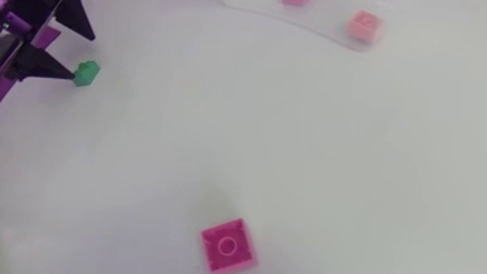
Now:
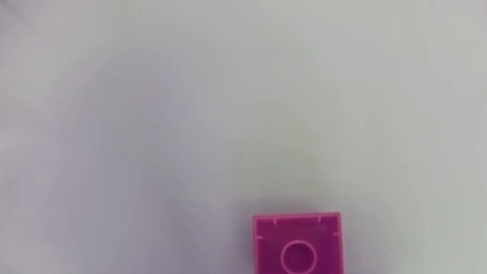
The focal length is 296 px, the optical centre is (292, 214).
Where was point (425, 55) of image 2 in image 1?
[290, 113]
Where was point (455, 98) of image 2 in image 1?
[314, 132]
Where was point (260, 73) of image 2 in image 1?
[196, 160]
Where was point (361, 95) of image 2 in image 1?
[253, 154]
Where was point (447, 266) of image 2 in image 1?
[329, 234]
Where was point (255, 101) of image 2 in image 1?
[196, 177]
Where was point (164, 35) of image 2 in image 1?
[137, 149]
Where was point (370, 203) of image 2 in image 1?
[269, 212]
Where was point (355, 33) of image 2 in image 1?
[244, 116]
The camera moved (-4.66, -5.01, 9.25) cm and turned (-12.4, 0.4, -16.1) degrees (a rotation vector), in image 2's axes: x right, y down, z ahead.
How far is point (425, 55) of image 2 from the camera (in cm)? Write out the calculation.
Same point in image 1: (290, 113)
Lens distortion: too large to triangulate
Depth ≈ 14.0 cm
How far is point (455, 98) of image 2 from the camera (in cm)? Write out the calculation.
Same point in image 1: (314, 132)
Lens distortion: too large to triangulate
Depth ≈ 13.7 cm
